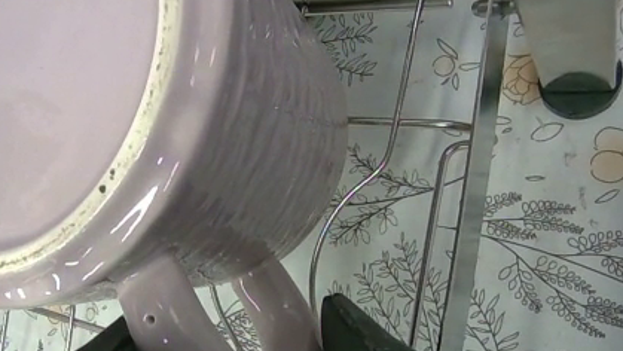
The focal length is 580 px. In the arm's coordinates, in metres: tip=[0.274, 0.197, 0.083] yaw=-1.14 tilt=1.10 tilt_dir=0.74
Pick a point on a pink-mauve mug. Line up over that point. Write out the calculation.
Pink-mauve mug: at (109, 112)
Where the gripper would land: (245, 306)
Offset right in the image ≈ 0.007 m (as if seen from straight overhead; perspective puts the point's pixel left of the landing spot)
Offset up in the image ≈ 0.033 m
Image right, in the arm's axes = (cos(yaw), sin(yaw)) = (cos(-1.14), sin(-1.14)) = (0.418, -0.909)
Image up, in the arm's axes = (-sin(yaw), cos(yaw)) = (0.909, 0.418)
Move = offset right · image right + offset up · image up = 0.007 · (0.418, -0.909) + 0.033 · (0.909, 0.418) = (0.033, 0.007) m
New position = tip + move = (0.274, 0.197) + (0.033, 0.007) = (0.307, 0.204) m
Distance to move = √(0.033² + 0.007²) = 0.034 m
Lined up to begin with (within 0.02 m)? 0.034 ≥ 0.02, so no
